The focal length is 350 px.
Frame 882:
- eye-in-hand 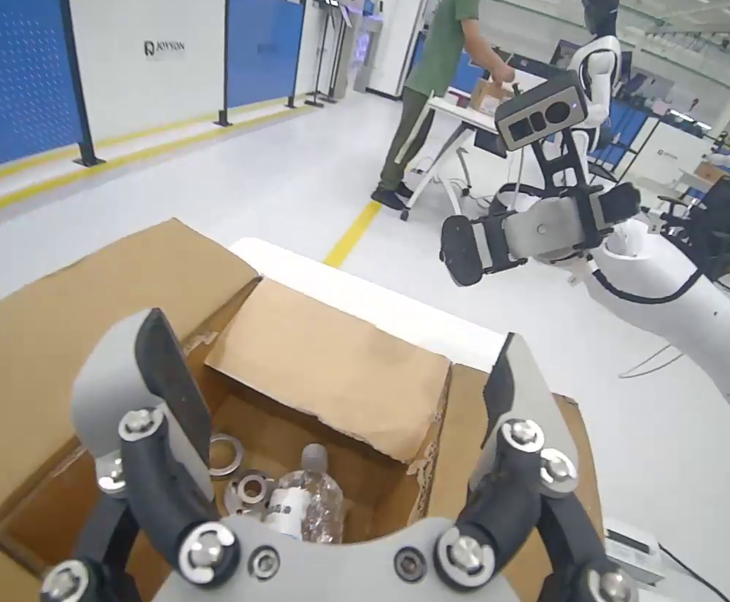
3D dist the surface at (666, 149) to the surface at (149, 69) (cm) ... 493
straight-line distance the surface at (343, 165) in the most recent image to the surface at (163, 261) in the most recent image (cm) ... 286
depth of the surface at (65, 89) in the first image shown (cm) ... 166
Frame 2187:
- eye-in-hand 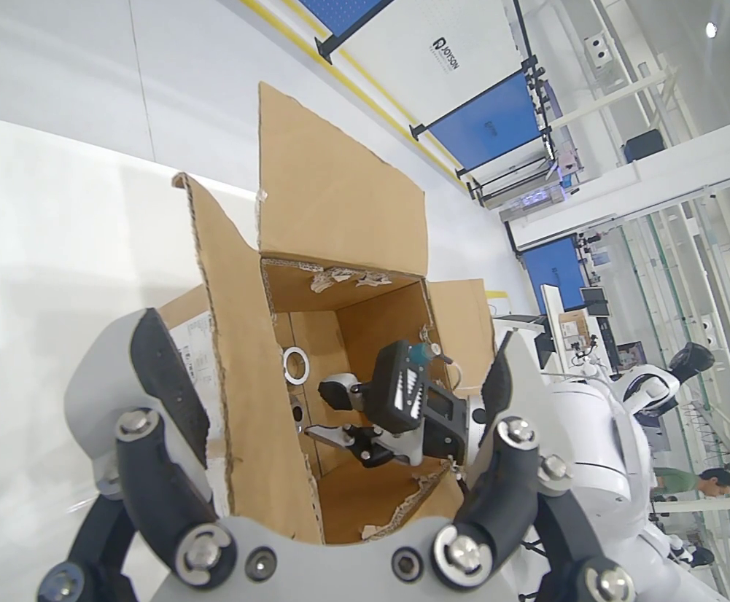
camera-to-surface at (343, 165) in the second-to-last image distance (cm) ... 297
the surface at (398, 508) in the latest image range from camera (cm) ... 32
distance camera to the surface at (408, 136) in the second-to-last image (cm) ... 243
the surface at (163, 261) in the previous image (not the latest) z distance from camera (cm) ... 33
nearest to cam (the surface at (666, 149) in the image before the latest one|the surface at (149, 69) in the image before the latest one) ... surface at (149, 69) in the image before the latest one
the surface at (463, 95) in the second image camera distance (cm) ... 293
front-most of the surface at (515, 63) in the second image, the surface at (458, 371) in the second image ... surface at (458, 371) in the second image
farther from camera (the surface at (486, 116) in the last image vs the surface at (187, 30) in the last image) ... surface at (486, 116) in the last image
